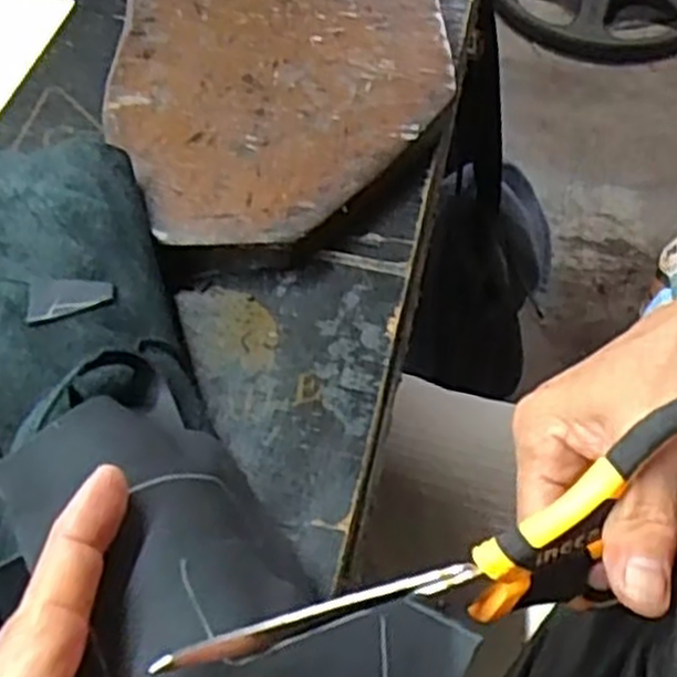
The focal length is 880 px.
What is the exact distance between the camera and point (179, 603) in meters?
0.25

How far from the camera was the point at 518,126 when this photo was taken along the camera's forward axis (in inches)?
58.28

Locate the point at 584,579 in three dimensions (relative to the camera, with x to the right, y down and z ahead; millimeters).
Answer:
(85, 82, 303)

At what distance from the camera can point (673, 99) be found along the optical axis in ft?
4.99

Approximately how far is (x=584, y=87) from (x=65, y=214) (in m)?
1.38

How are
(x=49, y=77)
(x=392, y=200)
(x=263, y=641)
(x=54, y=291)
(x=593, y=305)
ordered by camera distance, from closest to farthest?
(x=263, y=641) → (x=54, y=291) → (x=392, y=200) → (x=49, y=77) → (x=593, y=305)

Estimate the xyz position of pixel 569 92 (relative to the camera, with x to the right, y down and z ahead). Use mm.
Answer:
(417, -446, 1550)

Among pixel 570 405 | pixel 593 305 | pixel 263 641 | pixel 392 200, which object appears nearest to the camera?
pixel 263 641

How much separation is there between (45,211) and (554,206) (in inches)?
45.06

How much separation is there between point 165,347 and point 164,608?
0.375 ft

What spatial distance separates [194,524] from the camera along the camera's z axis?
0.27 meters

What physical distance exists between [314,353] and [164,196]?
10.4 cm

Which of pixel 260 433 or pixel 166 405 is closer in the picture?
pixel 166 405

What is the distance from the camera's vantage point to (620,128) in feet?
4.86

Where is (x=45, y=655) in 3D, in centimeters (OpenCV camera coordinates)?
(-7.1, 7.7, 22.3)

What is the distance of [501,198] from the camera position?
94.1cm

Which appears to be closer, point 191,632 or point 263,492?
point 191,632

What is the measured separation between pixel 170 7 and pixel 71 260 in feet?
0.67

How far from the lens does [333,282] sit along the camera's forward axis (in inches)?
15.69

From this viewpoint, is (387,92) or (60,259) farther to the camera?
(387,92)

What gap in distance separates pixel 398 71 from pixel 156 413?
235 mm

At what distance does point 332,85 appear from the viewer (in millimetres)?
446

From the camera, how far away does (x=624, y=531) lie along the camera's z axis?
0.27 m
